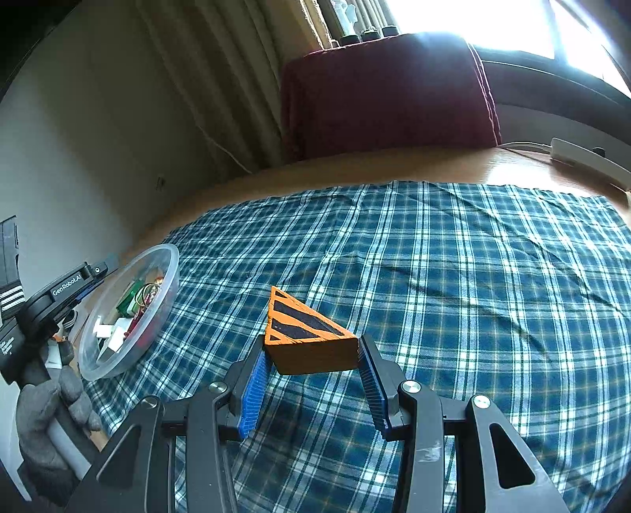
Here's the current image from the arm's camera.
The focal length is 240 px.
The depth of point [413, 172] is 27.5 cm.
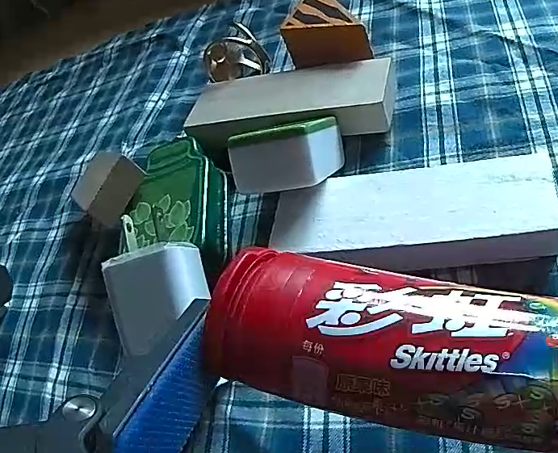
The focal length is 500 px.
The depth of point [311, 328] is 9.7 cm.
